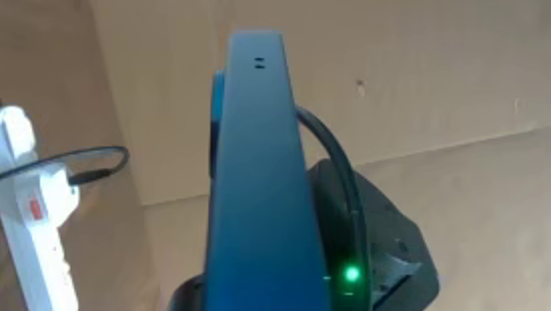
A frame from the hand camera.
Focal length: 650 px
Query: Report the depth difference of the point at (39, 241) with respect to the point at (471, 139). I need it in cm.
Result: -39.3 cm
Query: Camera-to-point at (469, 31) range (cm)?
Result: 91.7 cm
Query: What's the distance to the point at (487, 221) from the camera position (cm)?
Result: 96.5 cm
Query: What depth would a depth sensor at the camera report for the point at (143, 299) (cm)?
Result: 89.6 cm
